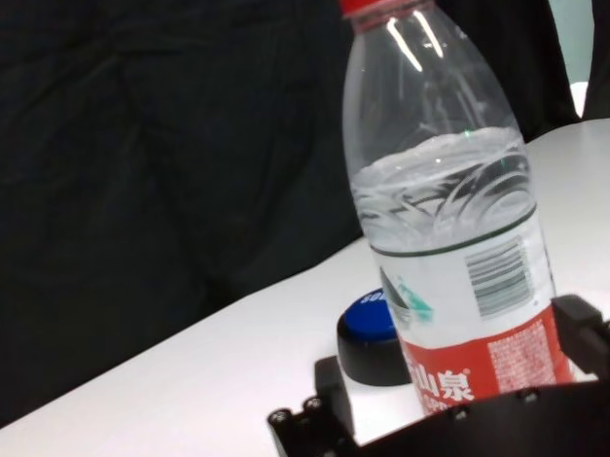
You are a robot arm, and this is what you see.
Q1. Which is nearer in depth, the bottle seen at (454,247) or the spot at (256,282)?
(A) the spot at (256,282)
(B) the bottle seen at (454,247)
A1. B

Q2. Which is nearer in depth, the spot at (119,321) or the button seen at (370,331)?
(A) the button seen at (370,331)
(B) the spot at (119,321)
A2. A

Q3. Find the distance between the spot at (395,19) and the camera.
(A) 194 mm
(B) 390 mm
A3. A

Q4. Calculate the distance from the spot at (488,288) to the button seen at (370,331).
(A) 93 mm
(B) 167 mm
A4. B

Q5. Give the 3D distance separating the bottle seen at (454,247) and the spot at (374,30).
(A) 121 mm
(B) 78 mm
A5. B

Q6. I'd like to know the distance between the spot at (361,148) and the spot at (119,321).
(A) 239 mm
(B) 388 mm
A6. B

Q7. Given the spot at (374,30) and the spot at (27,28), return the one farther from the camera.
(A) the spot at (374,30)
(B) the spot at (27,28)
A7. B

Q8. What's the length of the vector from the spot at (256,282) to the spot at (27,28)?
(A) 296 mm
(B) 178 mm
(C) 820 mm
(D) 493 mm
A8. A

